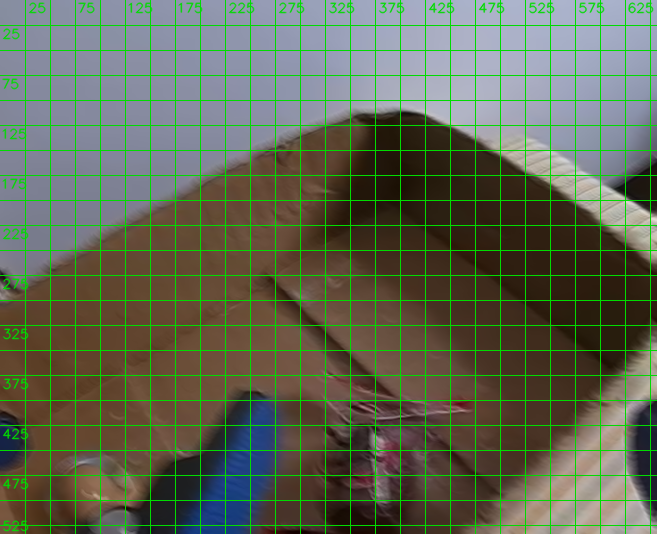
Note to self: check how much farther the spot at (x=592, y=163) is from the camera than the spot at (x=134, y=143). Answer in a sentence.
Behind the spot at (x=134, y=143), at a greater camera distance, sits the spot at (x=592, y=163), by 0.215 m.

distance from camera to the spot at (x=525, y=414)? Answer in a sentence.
The camera's distance to the spot at (x=525, y=414) comes out to 0.221 m.

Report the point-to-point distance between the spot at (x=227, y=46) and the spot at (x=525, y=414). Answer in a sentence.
The segment joining the spot at (x=227, y=46) and the spot at (x=525, y=414) has a length of 0.193 m.

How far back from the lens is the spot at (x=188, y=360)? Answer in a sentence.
The distance between the lens and the spot at (x=188, y=360) is 0.262 m.

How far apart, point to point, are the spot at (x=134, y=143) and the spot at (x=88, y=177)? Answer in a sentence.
The distance separating the spot at (x=134, y=143) and the spot at (x=88, y=177) is roughly 0.024 m.

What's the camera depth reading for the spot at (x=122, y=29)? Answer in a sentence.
The image puts the spot at (x=122, y=29) at a depth of 0.212 m.

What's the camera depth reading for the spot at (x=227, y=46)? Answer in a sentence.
The depth of the spot at (x=227, y=46) is 0.241 m.

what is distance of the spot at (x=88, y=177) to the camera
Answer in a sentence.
The scene depth at the spot at (x=88, y=177) is 0.241 m.

